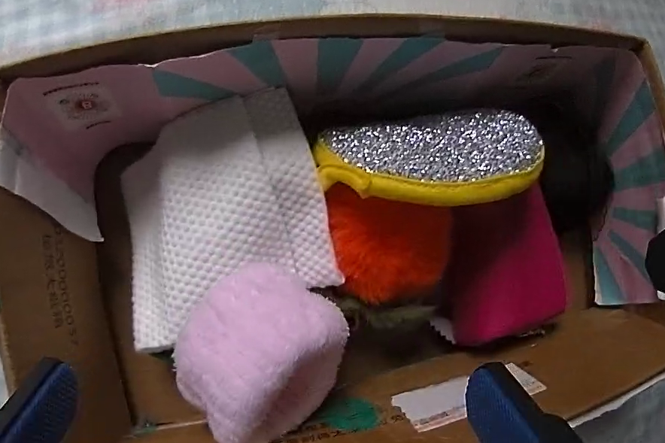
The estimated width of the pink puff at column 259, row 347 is 2.6in.
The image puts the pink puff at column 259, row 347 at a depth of 6.5in.
